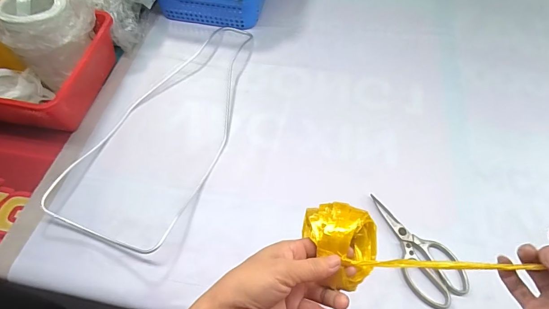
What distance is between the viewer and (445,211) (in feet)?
2.053

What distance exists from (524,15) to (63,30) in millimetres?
1133

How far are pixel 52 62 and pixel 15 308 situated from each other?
3.578ft

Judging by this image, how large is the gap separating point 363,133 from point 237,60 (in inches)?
13.69

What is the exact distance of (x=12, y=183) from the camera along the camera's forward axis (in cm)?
64.6

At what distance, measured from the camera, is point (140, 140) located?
693 mm

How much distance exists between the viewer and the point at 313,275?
284 millimetres

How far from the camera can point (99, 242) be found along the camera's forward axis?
0.578 m

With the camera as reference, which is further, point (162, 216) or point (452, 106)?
point (452, 106)

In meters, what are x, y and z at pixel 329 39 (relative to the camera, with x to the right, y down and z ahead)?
(0.144, -0.298, 0.868)

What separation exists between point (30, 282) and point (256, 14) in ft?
2.452

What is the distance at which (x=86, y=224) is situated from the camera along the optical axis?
59.1cm

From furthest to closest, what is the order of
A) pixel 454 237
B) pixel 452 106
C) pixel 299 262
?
pixel 452 106, pixel 454 237, pixel 299 262

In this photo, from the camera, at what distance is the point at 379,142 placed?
0.690 metres

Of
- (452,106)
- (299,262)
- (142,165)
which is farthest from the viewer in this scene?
(452,106)

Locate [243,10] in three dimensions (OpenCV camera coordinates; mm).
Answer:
(-78, -360, 836)

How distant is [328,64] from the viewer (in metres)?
0.810

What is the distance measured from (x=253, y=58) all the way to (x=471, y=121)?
0.515 meters

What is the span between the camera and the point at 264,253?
11.55 inches

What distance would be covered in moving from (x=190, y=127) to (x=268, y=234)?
0.294 metres

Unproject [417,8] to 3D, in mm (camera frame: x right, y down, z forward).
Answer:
(399, -406, 933)

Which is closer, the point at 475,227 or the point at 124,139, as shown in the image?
the point at 475,227

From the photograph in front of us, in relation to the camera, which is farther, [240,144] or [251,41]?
[251,41]
